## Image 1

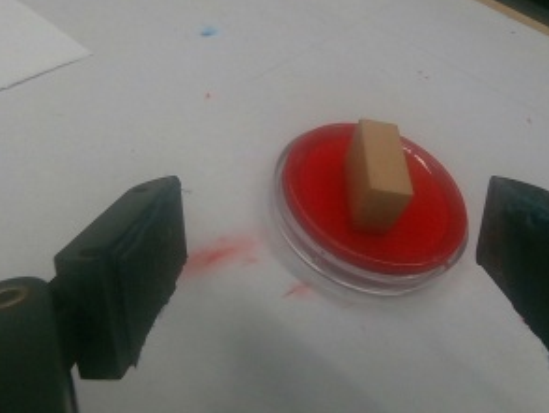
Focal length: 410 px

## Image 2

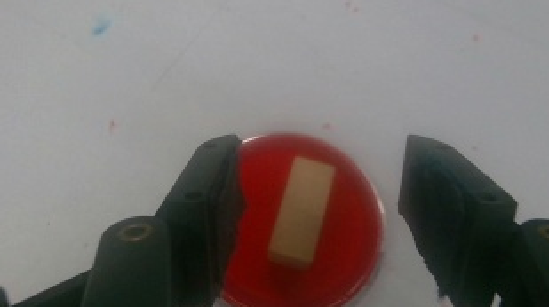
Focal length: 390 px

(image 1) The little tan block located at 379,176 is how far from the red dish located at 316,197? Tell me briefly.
Around 28 mm.
